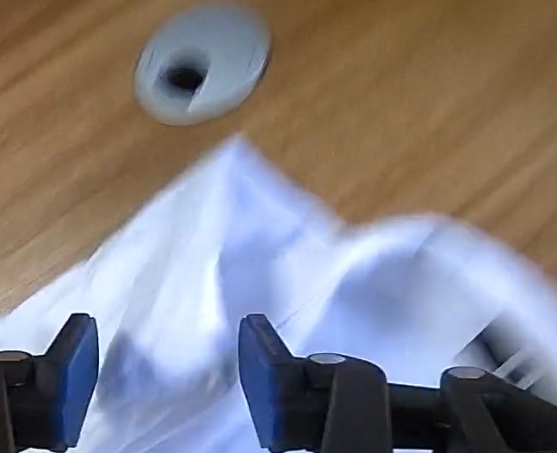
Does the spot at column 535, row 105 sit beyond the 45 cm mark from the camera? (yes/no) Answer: no
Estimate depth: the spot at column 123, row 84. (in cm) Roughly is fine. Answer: 27 cm
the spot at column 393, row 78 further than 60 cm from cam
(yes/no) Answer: no
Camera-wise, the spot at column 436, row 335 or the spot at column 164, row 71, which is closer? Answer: the spot at column 436, row 335
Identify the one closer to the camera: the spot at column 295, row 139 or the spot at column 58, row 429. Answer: the spot at column 58, row 429
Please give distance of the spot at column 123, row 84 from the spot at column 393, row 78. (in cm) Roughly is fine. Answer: 11 cm
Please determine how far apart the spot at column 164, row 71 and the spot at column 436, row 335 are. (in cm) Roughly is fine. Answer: 16 cm
